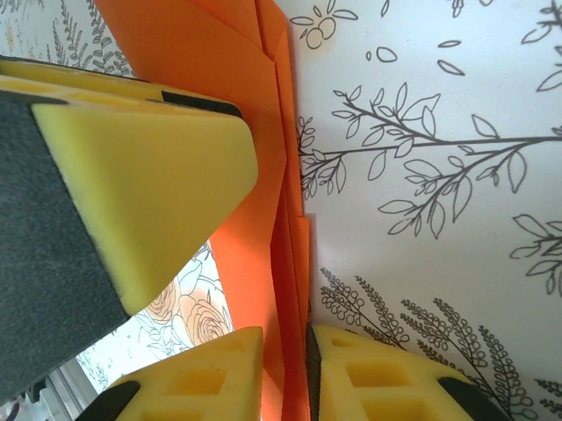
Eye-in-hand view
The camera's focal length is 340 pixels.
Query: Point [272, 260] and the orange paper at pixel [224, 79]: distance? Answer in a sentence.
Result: Measured point to point, point [272, 260] and the orange paper at pixel [224, 79] are 0.051 m apart.
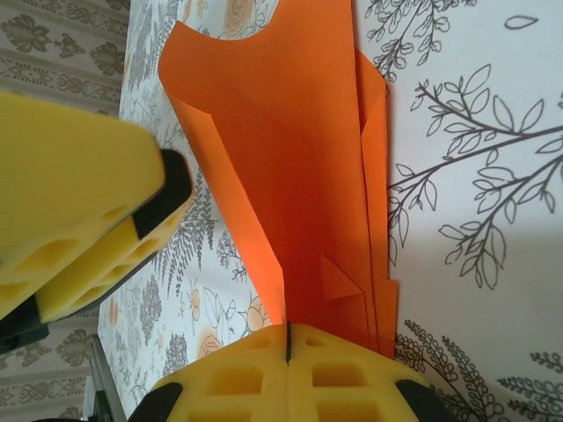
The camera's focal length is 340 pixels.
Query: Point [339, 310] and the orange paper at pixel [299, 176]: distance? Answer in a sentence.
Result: Measured point to point, point [339, 310] and the orange paper at pixel [299, 176] are 0.040 m apart.
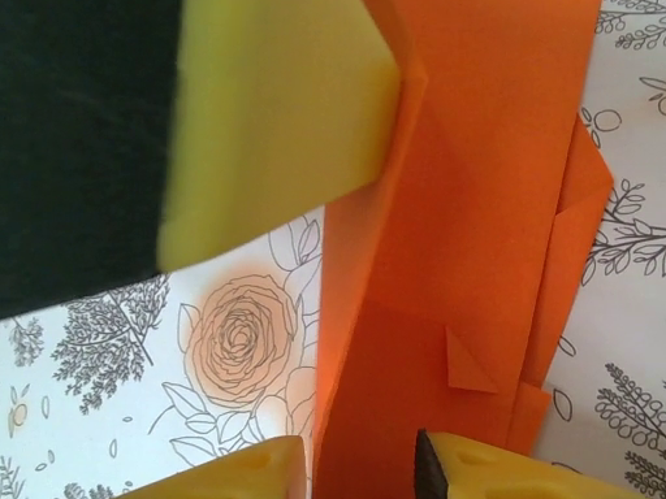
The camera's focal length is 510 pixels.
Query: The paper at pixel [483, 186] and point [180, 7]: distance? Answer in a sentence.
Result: Measured point to point, the paper at pixel [483, 186] and point [180, 7] are 0.088 m apart.
